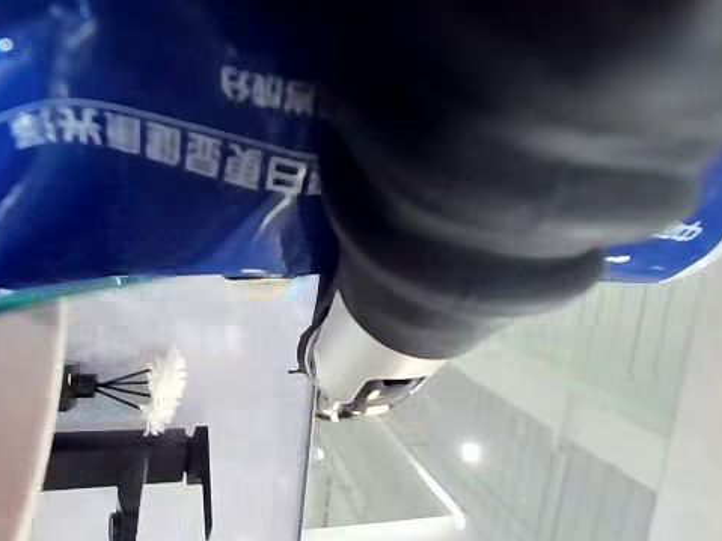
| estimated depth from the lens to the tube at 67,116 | 6.5 cm |
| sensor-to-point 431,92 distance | 6.1 cm |
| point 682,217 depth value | 7.0 cm |
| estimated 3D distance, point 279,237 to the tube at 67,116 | 4.0 cm |
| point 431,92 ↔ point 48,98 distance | 5.4 cm |
